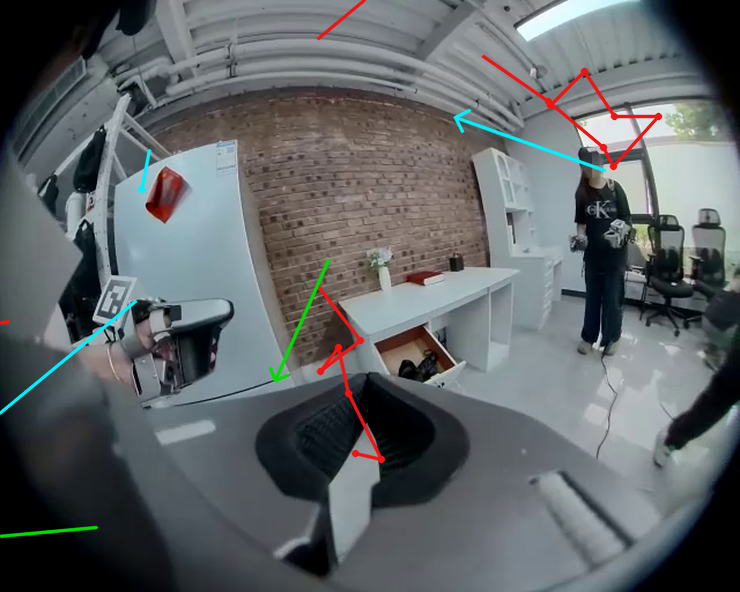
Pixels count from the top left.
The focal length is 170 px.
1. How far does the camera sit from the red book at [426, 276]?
The depth is 1.23m.
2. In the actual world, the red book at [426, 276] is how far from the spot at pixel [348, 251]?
They're about 0.58m apart.
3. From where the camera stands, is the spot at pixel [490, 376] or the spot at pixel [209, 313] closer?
Going with the spot at pixel [209, 313].
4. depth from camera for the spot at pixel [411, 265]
Maybe 1.43m.
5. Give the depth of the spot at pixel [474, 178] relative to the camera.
Close to 1.65m.
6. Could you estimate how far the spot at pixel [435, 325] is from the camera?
Roughly 1.46m.
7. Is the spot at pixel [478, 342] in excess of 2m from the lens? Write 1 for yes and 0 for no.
0
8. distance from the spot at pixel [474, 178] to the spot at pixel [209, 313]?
Looks like 2.41m.
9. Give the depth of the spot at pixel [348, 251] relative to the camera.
Approximately 1.22m.
